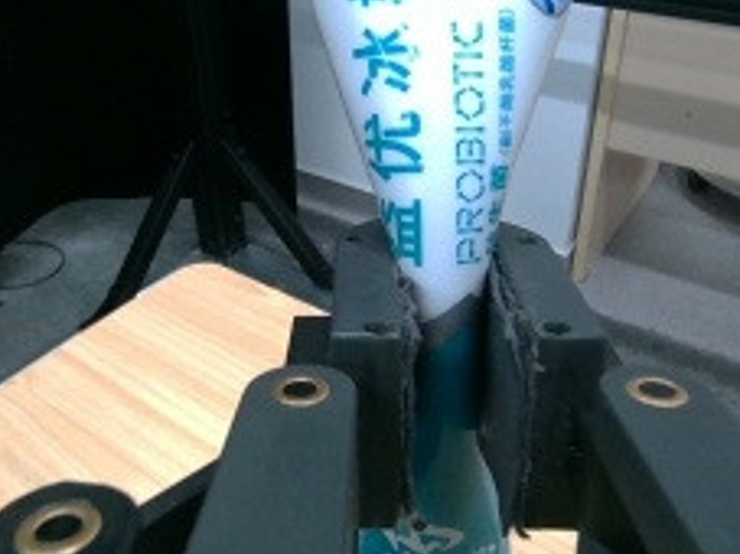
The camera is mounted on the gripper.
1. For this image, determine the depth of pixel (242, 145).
1505mm
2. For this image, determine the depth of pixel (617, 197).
1579mm
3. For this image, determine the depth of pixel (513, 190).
1501mm
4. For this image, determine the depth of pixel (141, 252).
1509mm
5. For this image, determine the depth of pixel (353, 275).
89mm
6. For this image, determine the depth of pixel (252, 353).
491mm
